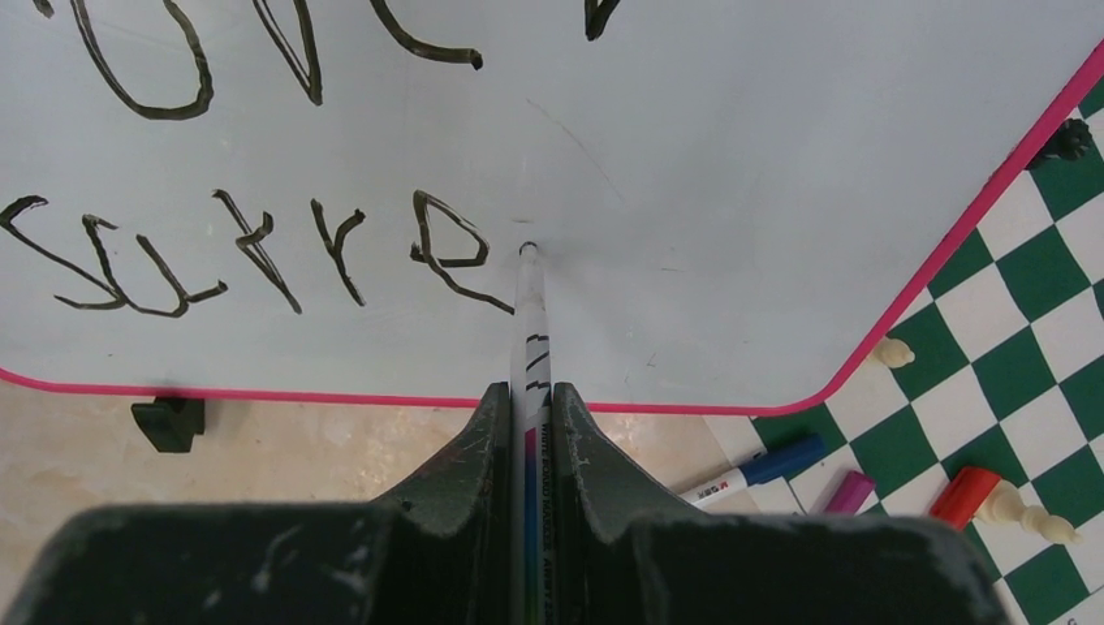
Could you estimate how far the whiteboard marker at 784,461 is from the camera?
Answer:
0.269 metres.
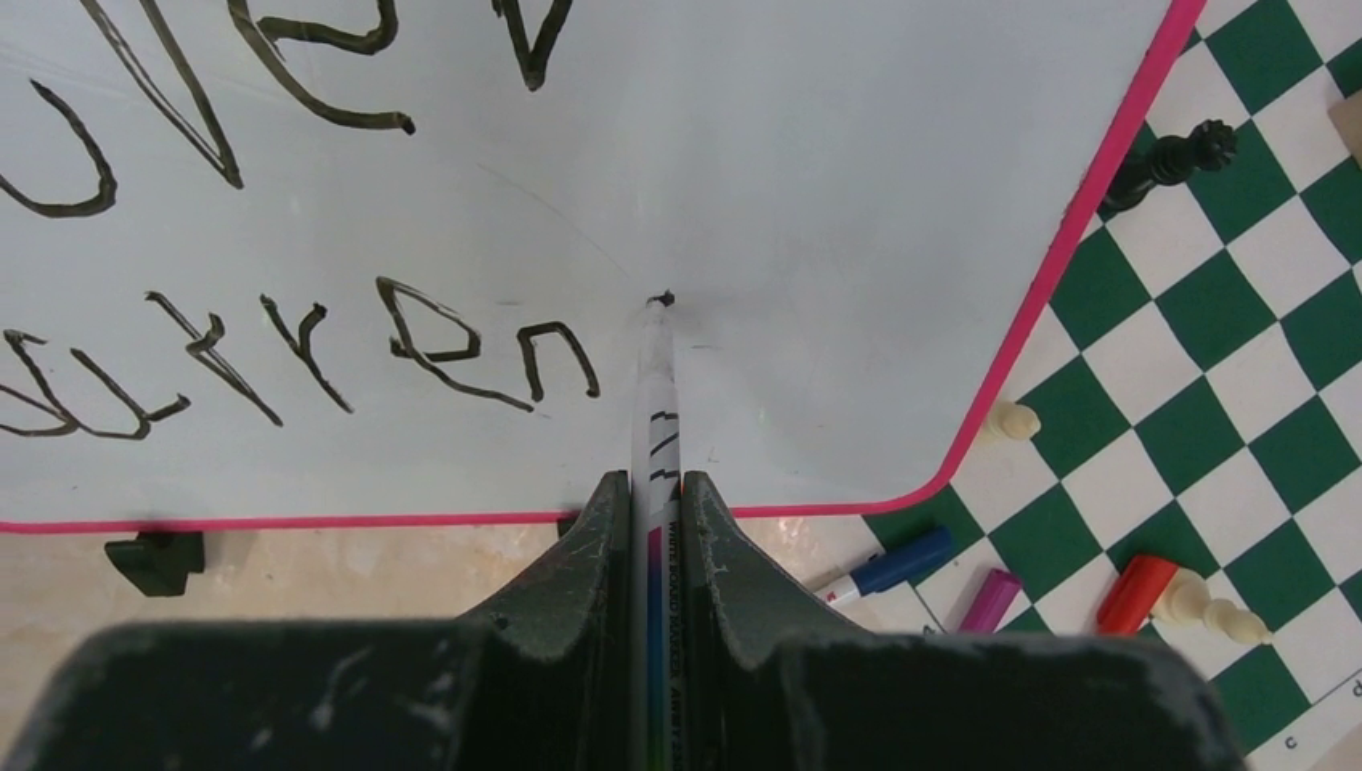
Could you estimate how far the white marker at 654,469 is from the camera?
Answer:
0.135 metres.
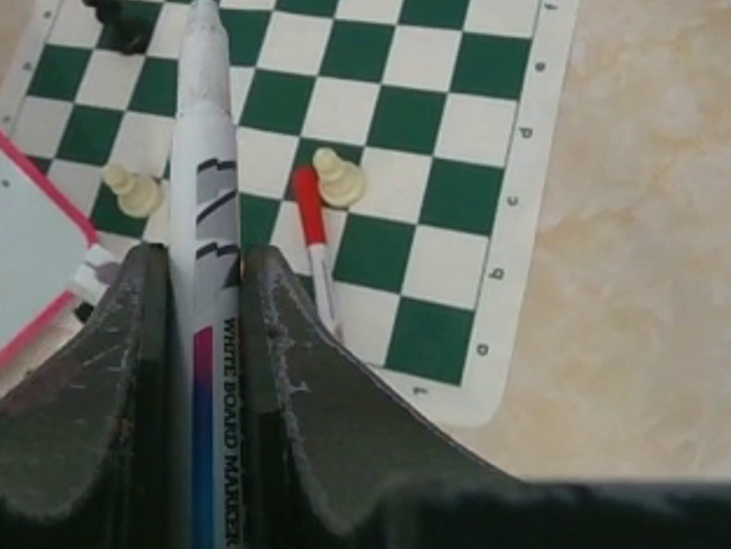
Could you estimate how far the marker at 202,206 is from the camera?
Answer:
0.141 metres.
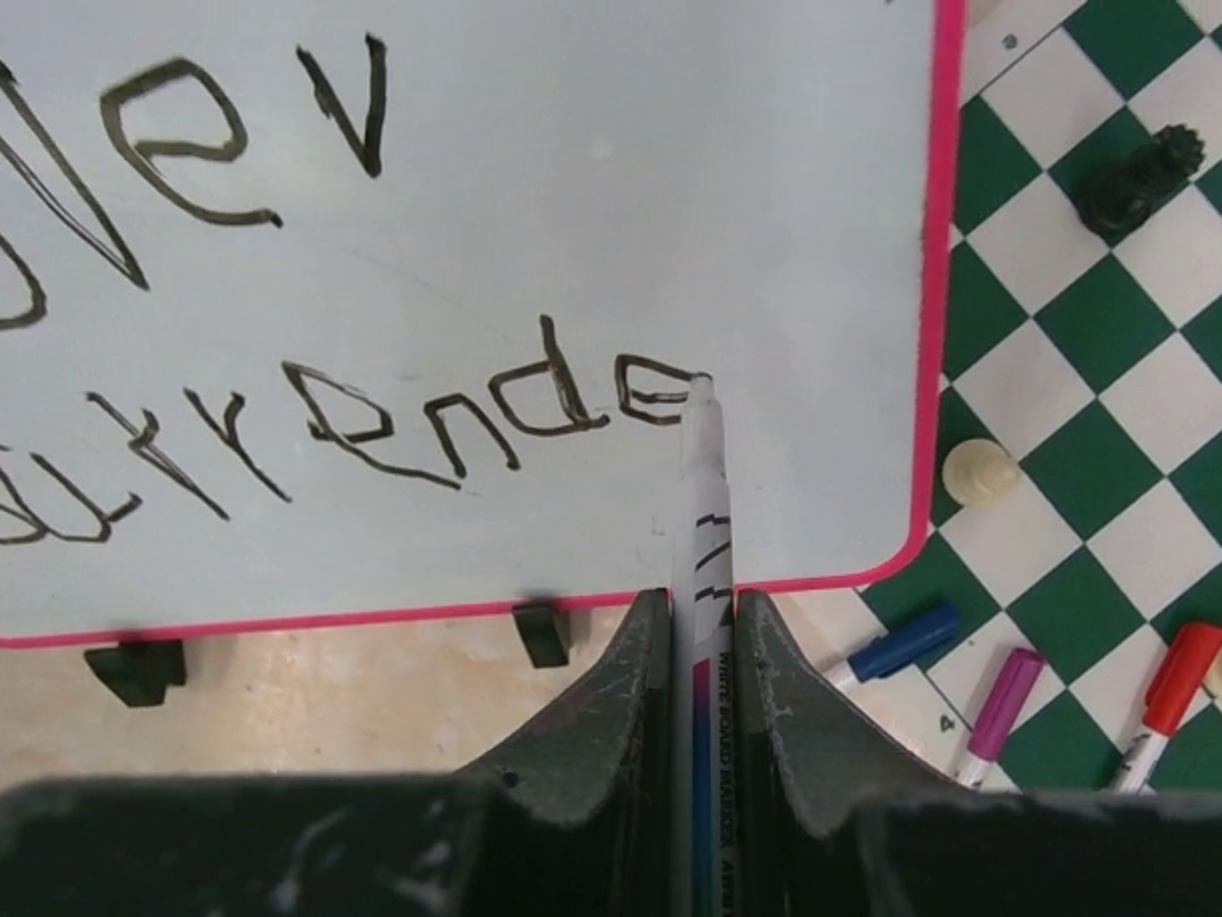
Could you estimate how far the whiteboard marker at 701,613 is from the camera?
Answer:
0.123 metres.
